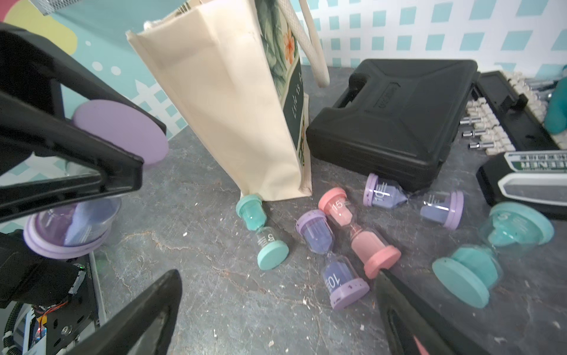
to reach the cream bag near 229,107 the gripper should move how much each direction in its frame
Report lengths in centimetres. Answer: Left: 6.2 cm, up: 4.5 cm, forward: 18.6 cm.
